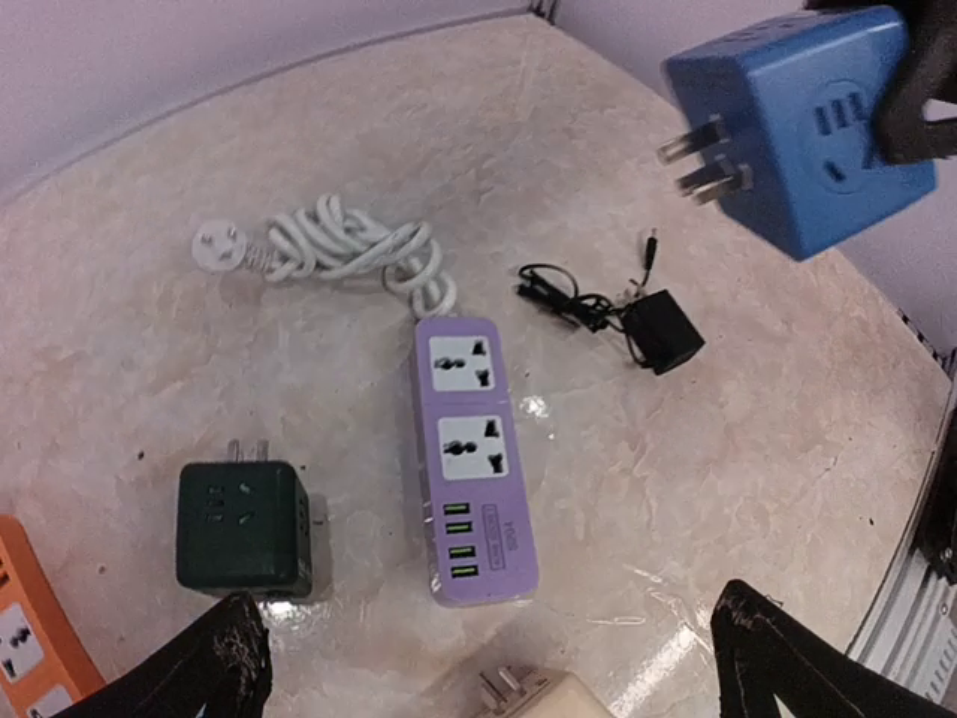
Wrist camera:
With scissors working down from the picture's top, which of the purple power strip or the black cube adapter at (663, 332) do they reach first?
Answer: the black cube adapter
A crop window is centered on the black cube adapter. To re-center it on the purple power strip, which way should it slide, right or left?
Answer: left
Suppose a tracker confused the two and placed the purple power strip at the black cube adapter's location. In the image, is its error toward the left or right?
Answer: right
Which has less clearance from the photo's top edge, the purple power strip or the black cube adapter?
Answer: the black cube adapter
